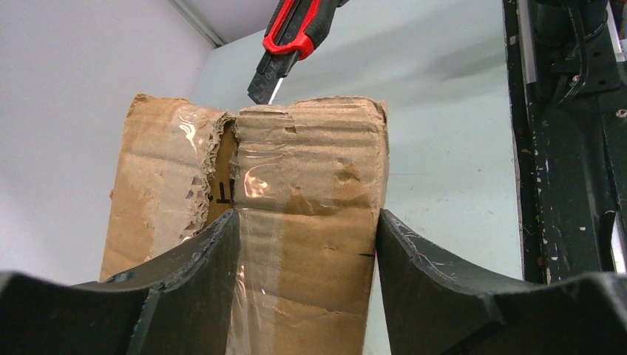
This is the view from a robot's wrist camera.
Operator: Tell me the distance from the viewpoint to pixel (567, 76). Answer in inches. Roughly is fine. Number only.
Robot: 14
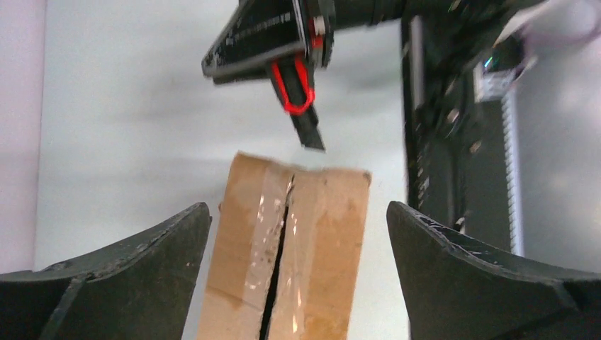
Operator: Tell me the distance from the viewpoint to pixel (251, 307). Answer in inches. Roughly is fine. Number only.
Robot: 10
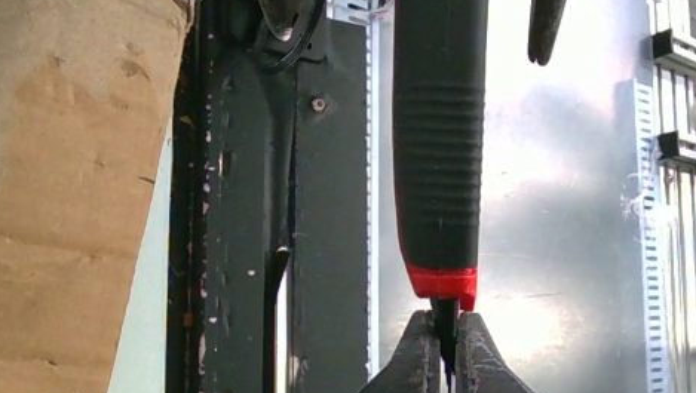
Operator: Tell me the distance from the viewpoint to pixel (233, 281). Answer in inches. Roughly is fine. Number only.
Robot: 17
